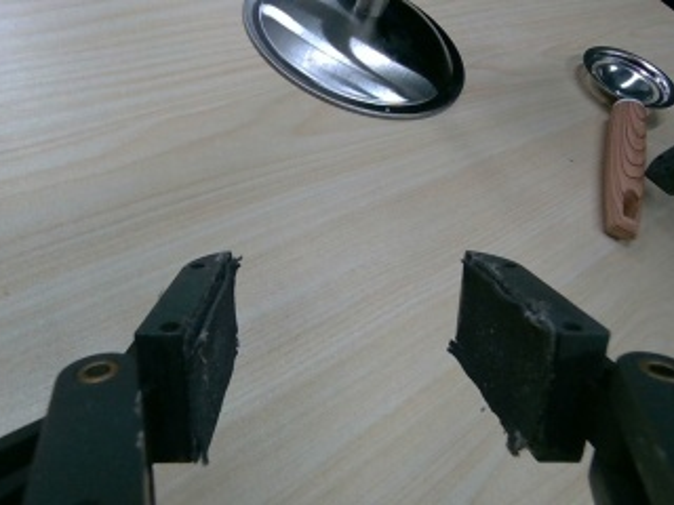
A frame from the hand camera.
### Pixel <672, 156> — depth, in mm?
About 285 millimeters from the camera.

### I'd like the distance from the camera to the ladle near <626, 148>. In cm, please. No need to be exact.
31 centimeters.

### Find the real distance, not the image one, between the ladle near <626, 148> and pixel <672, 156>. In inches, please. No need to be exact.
It's about 1 inch.

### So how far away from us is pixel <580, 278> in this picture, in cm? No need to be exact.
Roughly 24 centimeters from the viewpoint.

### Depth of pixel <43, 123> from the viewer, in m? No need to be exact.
I'd say 0.19 meters.

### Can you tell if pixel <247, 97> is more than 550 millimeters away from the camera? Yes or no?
no

